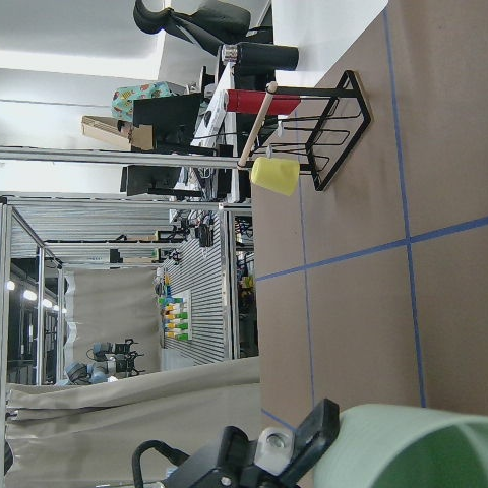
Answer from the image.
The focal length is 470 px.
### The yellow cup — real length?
~3.8 in

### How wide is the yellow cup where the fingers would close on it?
~2.5 in

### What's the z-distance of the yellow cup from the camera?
~37.5 in

